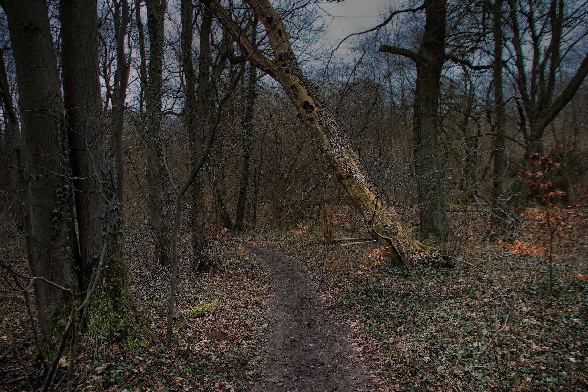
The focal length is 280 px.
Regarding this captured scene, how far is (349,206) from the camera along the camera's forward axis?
13.1 metres

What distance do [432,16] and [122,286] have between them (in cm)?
958

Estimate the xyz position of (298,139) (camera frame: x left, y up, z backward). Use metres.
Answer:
(-0.24, 3.27, -16.20)

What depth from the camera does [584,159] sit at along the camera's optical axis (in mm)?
11969

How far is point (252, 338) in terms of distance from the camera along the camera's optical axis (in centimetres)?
463

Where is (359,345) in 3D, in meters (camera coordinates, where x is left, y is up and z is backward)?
(-1.02, -2.34, -4.40)

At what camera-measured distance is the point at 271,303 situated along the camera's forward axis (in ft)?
20.7

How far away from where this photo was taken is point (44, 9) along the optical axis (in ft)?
9.85

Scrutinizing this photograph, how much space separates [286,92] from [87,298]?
23.6ft

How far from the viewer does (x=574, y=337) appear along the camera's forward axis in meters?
3.27

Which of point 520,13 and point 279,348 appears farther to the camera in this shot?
point 520,13

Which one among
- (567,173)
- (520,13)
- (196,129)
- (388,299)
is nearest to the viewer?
(388,299)

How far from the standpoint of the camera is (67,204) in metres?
3.10

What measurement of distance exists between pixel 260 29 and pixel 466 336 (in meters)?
11.4

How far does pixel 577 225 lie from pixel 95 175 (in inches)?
419

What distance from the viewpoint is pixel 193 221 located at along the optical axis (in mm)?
7758

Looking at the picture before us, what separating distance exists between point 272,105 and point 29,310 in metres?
15.8

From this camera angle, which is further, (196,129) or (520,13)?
(520,13)

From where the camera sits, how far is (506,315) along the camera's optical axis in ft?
12.8

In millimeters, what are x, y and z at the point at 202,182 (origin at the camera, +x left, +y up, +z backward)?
(2570, 393, -7926)

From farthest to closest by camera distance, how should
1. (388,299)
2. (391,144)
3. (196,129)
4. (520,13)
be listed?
(391,144), (520,13), (196,129), (388,299)

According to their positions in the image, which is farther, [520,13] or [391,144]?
[391,144]

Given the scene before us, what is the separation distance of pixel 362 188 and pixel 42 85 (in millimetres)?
6269
